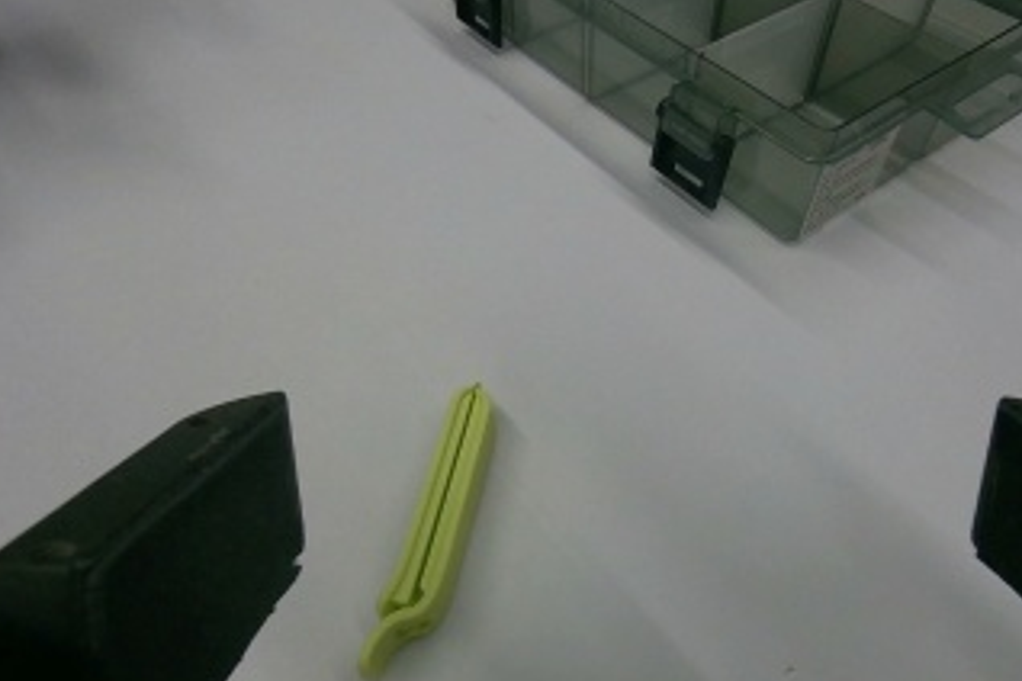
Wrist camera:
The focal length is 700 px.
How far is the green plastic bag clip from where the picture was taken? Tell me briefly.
Depth: 14.2 cm.
